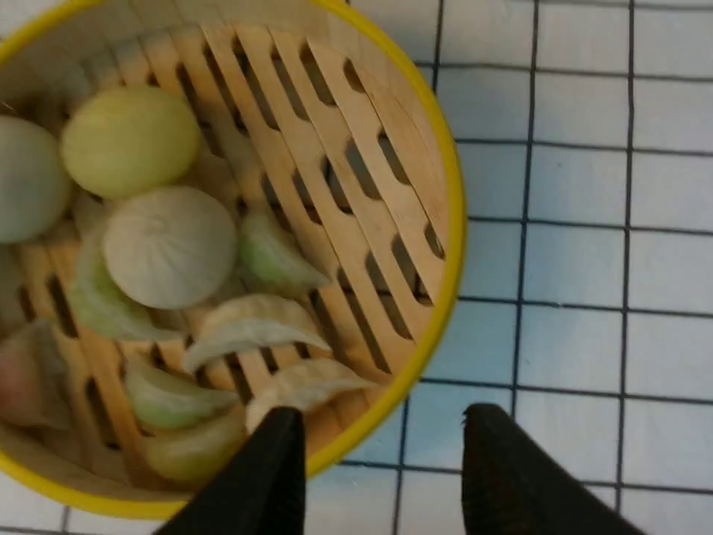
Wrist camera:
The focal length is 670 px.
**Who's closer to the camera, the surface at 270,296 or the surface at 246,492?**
The surface at 246,492 is nearer the lens.

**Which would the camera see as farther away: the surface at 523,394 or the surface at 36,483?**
The surface at 523,394 is farther.

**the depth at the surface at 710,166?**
Approximately 323 millimeters.

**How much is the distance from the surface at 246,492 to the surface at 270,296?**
The distance is about 205 millimeters.

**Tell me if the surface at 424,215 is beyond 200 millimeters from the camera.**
yep

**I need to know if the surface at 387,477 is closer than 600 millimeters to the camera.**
yep

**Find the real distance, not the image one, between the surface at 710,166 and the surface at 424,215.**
Close to 144 millimeters.

